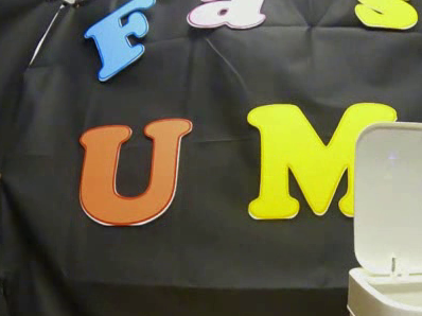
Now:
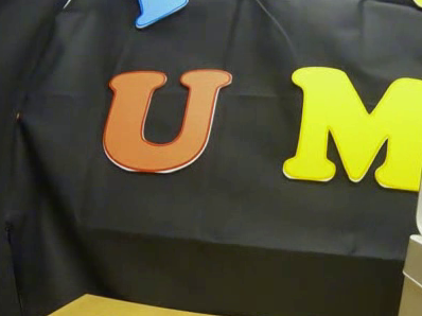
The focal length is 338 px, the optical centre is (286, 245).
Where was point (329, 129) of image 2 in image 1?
[288, 166]
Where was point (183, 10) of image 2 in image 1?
[141, 59]
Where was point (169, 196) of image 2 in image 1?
[145, 247]
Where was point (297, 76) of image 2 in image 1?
[252, 117]
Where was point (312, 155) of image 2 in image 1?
[274, 193]
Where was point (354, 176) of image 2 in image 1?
[318, 210]
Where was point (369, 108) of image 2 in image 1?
[325, 140]
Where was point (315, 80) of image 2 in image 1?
[269, 118]
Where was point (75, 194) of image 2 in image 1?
[61, 249]
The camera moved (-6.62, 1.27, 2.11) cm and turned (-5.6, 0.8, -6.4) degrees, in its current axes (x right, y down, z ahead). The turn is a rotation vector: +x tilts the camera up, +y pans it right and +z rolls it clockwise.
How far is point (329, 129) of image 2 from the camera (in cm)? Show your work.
Match in image 1: (288, 166)
Lens distortion: too large to triangulate
Depth ~ 63.3 cm
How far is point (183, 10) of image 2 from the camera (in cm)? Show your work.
Match in image 1: (141, 59)
Lens distortion: too large to triangulate
Depth ~ 59.4 cm
